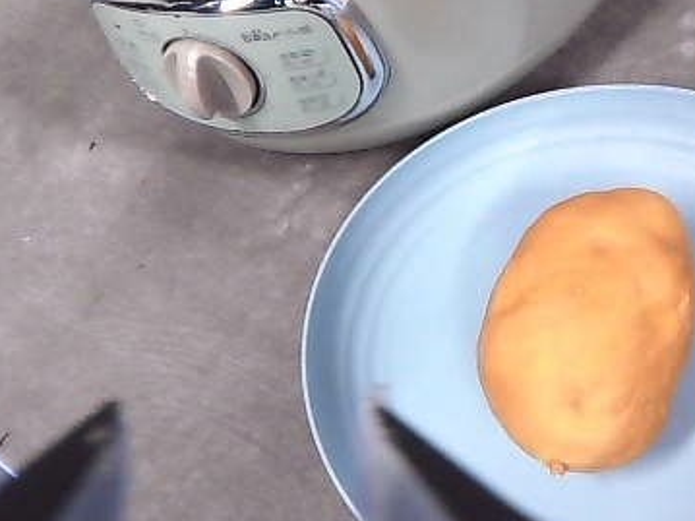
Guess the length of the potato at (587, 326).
I'd guess 91 millimetres.
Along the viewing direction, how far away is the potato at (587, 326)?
260 millimetres, roughly.
